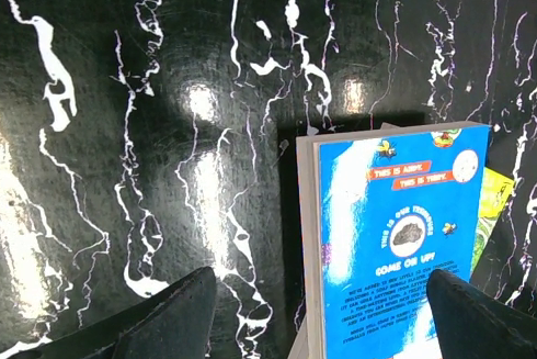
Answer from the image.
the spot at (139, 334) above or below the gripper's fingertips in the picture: below
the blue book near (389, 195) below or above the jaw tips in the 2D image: above
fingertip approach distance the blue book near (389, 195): 4.1 inches
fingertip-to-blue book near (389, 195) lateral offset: right by 1.5 inches
